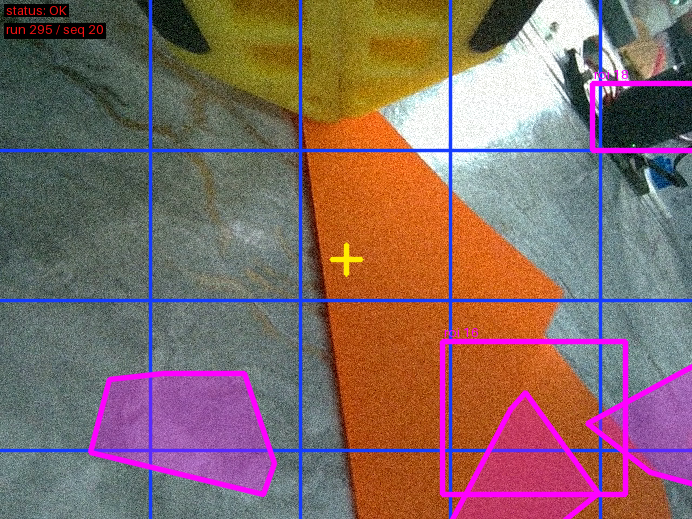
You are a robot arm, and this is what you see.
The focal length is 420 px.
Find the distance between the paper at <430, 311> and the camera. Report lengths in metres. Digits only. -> 0.113
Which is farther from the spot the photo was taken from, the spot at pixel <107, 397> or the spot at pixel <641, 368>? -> spot at pixel <641, 368>
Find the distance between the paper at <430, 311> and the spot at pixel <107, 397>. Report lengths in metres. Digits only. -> 0.079
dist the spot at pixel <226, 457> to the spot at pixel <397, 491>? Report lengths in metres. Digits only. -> 0.040
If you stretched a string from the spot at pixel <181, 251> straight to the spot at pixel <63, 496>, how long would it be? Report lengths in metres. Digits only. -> 0.036
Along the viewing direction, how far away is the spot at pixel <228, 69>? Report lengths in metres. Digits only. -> 0.068
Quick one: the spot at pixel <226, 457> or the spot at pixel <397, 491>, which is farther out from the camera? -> spot at pixel <397, 491>
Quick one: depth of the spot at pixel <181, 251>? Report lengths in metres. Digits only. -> 0.070
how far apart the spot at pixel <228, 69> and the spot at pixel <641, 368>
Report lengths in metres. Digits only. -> 0.298
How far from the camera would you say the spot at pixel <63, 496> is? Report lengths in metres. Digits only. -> 0.050
